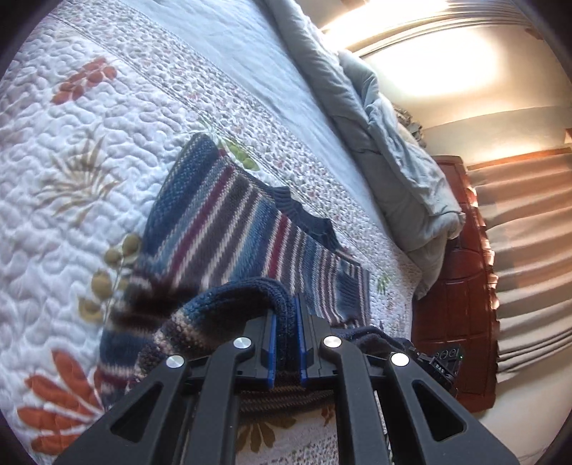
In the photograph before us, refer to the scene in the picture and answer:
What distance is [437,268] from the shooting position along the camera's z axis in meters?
0.891

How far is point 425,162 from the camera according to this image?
770 mm

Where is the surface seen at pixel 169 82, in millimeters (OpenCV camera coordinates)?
(-159, -220, 209)

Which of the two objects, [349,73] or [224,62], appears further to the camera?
[349,73]

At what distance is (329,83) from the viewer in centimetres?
56.1

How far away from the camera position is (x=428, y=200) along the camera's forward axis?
2.350 feet

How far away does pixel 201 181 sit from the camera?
0.203 metres

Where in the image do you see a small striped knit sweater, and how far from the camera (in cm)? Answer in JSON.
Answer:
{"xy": [229, 222], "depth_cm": 22.2}

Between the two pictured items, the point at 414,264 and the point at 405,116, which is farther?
the point at 405,116

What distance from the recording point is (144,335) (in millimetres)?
137

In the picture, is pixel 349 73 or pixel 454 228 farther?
pixel 454 228

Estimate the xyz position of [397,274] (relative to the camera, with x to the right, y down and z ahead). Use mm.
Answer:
(430, 118, 763)

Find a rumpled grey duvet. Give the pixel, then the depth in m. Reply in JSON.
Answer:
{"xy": [386, 143], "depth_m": 0.625}

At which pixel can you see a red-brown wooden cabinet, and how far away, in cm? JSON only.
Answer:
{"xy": [454, 272], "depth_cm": 94.5}

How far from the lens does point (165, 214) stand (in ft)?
0.537

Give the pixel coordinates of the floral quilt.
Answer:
(72, 143)

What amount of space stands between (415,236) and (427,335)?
561 mm

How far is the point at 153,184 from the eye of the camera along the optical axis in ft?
0.603

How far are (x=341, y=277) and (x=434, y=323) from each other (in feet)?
3.003

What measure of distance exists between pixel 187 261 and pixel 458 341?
1244mm

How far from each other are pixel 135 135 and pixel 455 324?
4.403ft
